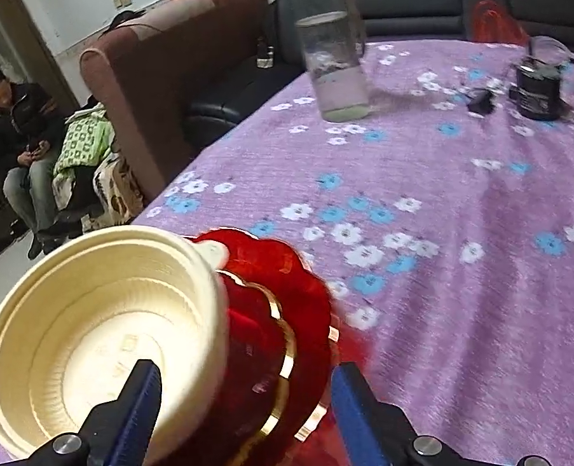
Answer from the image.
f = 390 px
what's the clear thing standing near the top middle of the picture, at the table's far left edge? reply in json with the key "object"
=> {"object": "glass cup"}
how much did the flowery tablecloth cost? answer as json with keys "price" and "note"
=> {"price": null, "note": "can't tell the price from a photo"}
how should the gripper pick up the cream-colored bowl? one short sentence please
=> pinch it gently by the rim and keep it level as you lift.
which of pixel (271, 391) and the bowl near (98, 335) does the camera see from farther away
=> the bowl near (98, 335)
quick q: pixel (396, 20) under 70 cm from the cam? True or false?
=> false
